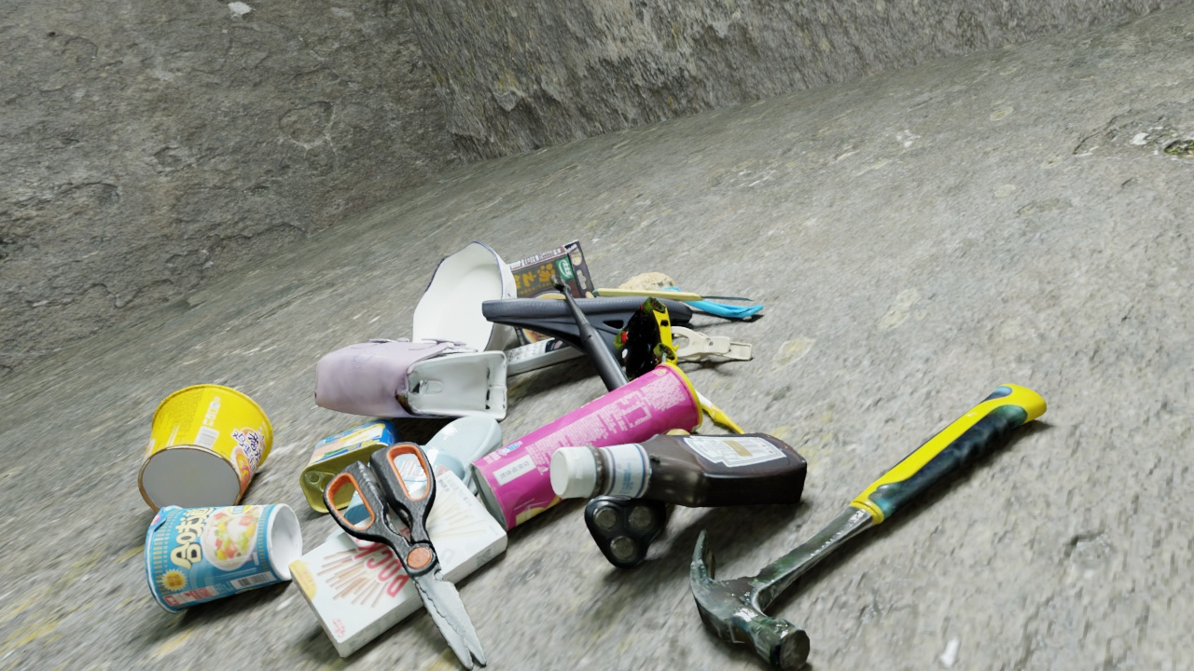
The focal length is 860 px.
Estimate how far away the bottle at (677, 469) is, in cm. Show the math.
Opposite edges: (549, 473), (806, 468)
Real size across the view ≈ 19.3 cm
Apparent size = √((806 − 549)² + (473 − 468)²) = 257 px
Depth = focal length × real size ÷ apparent size = 860 × 19.3 ÷ 257 = 64.6 cm
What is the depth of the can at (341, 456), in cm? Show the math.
Opposite edges: (389, 420), (308, 503)
Real size across the view ≈ 12.6 cm
Apparent size = √((389 − 308)² + (503 − 420)²) = 116 px
Depth = focal length × real size ÷ apparent size = 860 × 12.6 ÷ 116 = 93.4 cm
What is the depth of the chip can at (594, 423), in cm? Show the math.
Opposite edges: (484, 502), (693, 386)
Real size across the view ≈ 21.9 cm
Apparent size = √((693 − 484)² + (502 − 386)²) = 239 px
Depth = focal length × real size ÷ apparent size = 860 × 21.9 ÷ 239 = 78.8 cm
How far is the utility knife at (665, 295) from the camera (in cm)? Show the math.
Opposite edges: (596, 291), (753, 300)
Real size across the view ≈ 19.6 cm
Apparent size = √((753 − 596)² + (300 − 291)²) = 157 px
Depth = focal length × real size ÷ apparent size = 860 × 19.6 ÷ 157 = 107.4 cm
